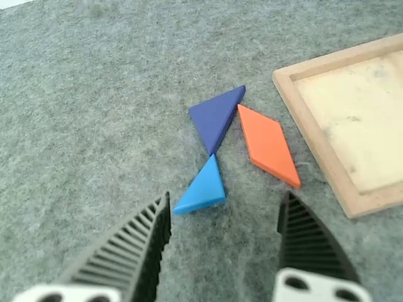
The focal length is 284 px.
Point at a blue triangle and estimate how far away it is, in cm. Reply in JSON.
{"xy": [202, 189], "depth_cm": 18.0}
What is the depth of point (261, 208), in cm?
17.7
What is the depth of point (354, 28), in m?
0.237
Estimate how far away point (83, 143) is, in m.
0.229
